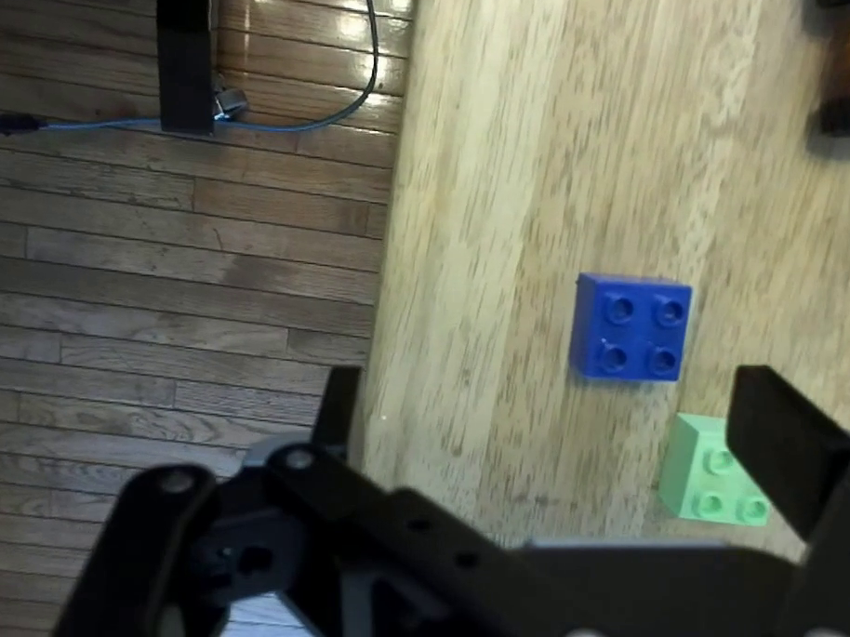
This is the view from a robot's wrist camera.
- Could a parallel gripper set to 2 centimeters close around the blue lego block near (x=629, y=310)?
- No.
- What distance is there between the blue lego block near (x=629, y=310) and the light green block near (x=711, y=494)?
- About 0.068 meters.
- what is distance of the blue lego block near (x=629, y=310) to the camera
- About 0.217 meters.
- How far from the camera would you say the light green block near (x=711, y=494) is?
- About 0.225 meters.
